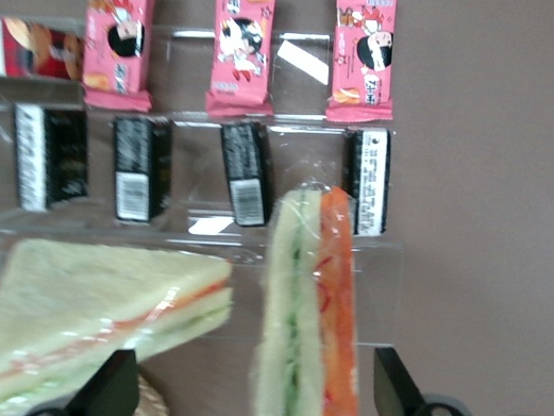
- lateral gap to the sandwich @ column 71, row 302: 11cm to the left
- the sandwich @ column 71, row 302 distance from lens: 23cm
